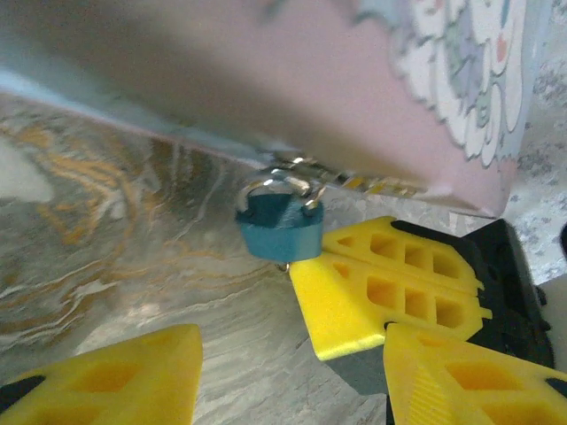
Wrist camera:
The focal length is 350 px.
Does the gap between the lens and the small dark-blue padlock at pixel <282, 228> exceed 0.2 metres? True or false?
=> False.
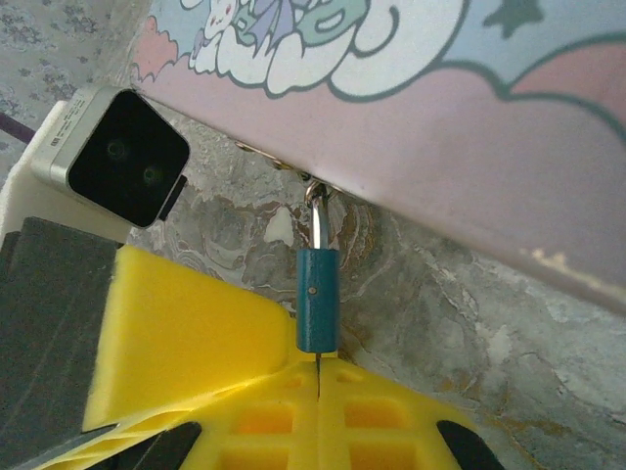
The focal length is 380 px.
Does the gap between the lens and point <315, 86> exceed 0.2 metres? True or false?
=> False.
